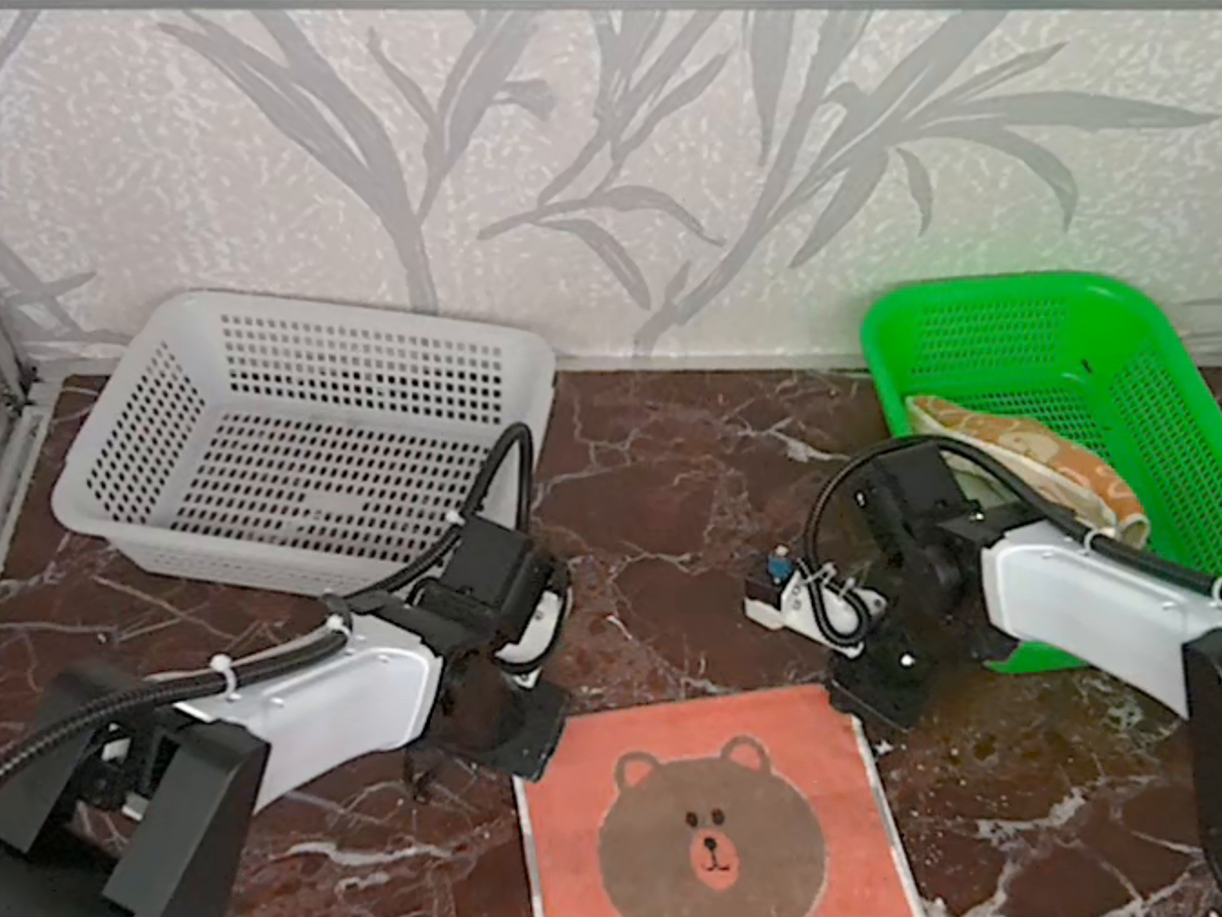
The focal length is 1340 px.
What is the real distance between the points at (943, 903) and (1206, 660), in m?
0.417
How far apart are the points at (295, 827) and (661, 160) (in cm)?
60.3
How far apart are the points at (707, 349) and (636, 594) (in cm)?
29.5
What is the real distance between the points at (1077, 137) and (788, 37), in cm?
26.6
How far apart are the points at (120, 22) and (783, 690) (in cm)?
71.5
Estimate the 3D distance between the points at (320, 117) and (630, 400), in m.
0.365
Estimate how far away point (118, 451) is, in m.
1.080
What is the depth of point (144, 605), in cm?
107.2
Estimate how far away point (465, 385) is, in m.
1.157
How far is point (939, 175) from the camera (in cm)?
113.4
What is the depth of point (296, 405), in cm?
119.5
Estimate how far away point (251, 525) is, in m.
1.120
